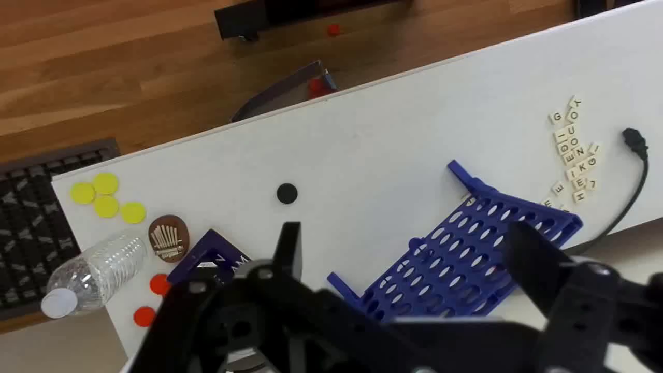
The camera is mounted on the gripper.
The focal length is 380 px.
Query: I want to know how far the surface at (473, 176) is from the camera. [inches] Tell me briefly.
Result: I'd estimate 23.1 in.
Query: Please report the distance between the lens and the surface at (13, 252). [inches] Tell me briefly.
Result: The depth is 46.4 in.
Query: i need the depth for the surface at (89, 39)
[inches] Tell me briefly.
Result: Its depth is about 43.1 in.
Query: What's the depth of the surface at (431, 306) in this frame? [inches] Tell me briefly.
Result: The depth is 16.9 in.
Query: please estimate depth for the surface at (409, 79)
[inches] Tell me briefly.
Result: Close to 22.8 in.
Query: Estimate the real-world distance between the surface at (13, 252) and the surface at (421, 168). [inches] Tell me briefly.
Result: Roughly 50.8 in in a straight line.
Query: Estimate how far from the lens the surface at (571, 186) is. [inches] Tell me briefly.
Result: Roughly 24.9 in.
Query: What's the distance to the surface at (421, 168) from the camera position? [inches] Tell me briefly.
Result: 23.7 in, roughly.
